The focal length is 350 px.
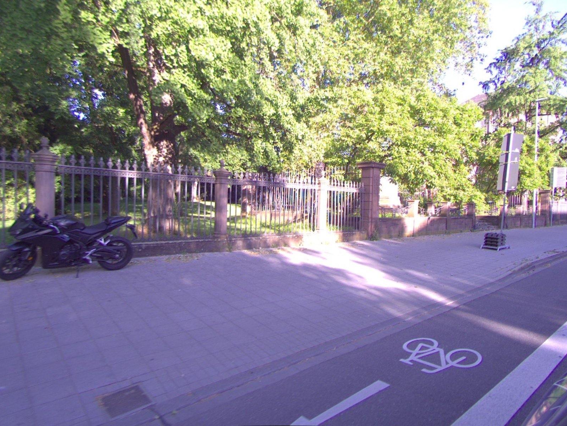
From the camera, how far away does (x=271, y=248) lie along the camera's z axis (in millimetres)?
9450

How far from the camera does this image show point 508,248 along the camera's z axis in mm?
11477

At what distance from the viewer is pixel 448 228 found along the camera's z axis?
16.5m

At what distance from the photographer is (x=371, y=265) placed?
807cm

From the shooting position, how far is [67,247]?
18.5ft

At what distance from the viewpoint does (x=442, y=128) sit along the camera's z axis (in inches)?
554

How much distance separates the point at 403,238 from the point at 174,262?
881 centimetres

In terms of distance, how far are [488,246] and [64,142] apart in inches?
812

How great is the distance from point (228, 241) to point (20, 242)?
4363mm

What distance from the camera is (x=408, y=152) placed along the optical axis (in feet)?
43.3

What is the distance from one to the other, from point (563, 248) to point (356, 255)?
820cm

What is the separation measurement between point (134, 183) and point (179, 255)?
1.75m

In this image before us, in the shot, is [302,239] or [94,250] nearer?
[94,250]

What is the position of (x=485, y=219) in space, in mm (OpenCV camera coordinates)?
(12685, 395, 22164)

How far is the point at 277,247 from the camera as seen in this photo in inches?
382

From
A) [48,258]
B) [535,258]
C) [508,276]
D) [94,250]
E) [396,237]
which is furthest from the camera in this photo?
[396,237]

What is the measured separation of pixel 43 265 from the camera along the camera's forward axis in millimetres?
5584

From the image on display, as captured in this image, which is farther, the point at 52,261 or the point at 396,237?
the point at 396,237

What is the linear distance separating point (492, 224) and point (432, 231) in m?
7.94

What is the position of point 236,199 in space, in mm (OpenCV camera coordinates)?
(-1220, -339, 9057)

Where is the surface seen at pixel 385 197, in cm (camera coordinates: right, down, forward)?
(722, -108, 2493)

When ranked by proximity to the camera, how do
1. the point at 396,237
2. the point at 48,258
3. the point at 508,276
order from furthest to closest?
1. the point at 396,237
2. the point at 508,276
3. the point at 48,258

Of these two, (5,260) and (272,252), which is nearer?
(5,260)
